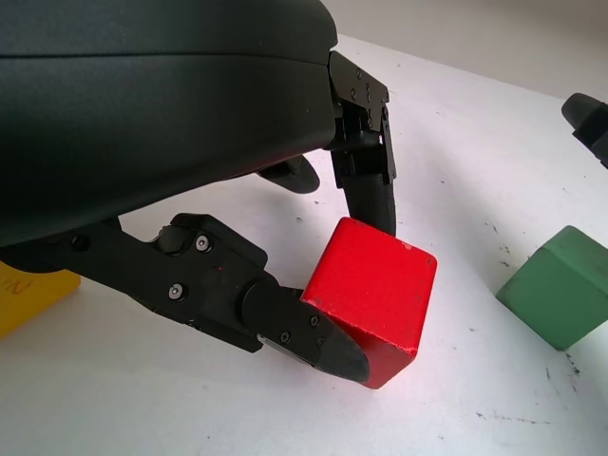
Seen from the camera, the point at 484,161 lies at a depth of 368mm.
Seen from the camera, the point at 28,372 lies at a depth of 127mm.
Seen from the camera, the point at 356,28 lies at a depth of 528mm.
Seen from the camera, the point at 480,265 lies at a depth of 249mm.
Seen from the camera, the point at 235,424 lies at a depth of 136mm.
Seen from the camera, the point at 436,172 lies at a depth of 324mm.
